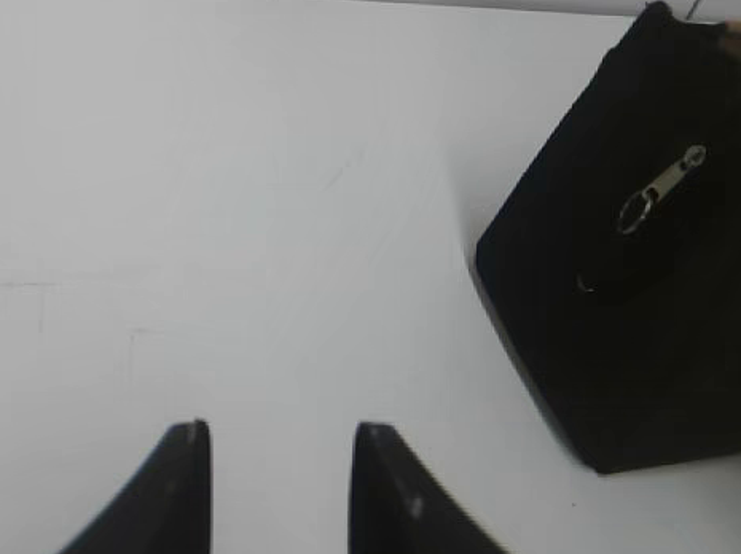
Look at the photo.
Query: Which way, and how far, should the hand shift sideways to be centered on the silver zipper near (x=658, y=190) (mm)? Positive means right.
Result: 150
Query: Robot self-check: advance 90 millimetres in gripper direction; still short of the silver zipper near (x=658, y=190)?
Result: yes
